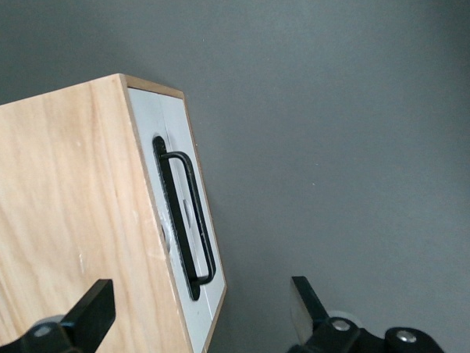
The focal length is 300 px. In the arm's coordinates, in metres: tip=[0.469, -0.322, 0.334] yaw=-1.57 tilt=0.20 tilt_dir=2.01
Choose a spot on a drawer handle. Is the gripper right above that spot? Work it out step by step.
Drawer handle: pixel (162, 154)
Spot straight below the gripper: (253, 184)
Offset right in the image ≈ -0.090 m
Offset up in the image ≈ 0.064 m
Image right, in the arm's axes = (cos(yaw), sin(yaw)) = (cos(-1.57), sin(-1.57)) = (0.001, -1.000)
Image up, in the arm's axes = (-sin(yaw), cos(yaw)) = (1.000, 0.001)
Move = offset right · image right + offset up · image up = -0.090 · (0.001, -1.000) + 0.064 · (1.000, 0.001) = (0.064, 0.090) m
Target = tip + move = (0.469, -0.322) + (0.064, 0.090) = (0.533, -0.232) m
Length of the move = √(0.064² + 0.090²) = 0.110 m
Lined up (within 0.02 m)? 0.110 ≥ 0.02, so no
